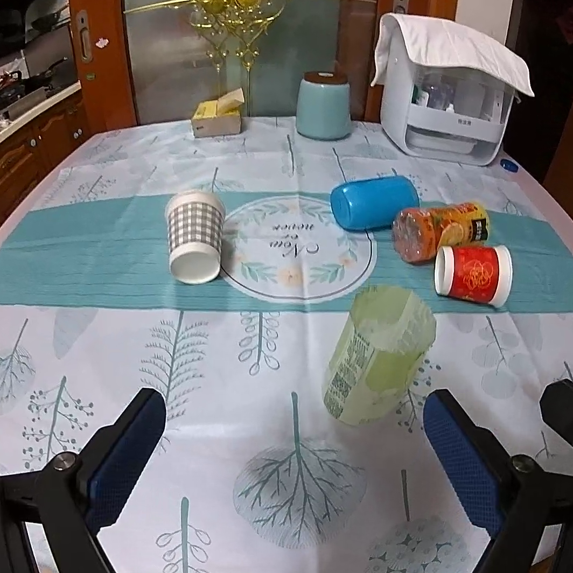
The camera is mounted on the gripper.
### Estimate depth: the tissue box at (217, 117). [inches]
23.3 in

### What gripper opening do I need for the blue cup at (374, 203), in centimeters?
6.6 cm

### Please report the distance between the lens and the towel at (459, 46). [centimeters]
40.0 cm

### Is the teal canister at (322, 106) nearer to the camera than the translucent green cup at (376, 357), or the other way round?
the translucent green cup

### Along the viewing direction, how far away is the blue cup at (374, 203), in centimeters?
38.4 cm

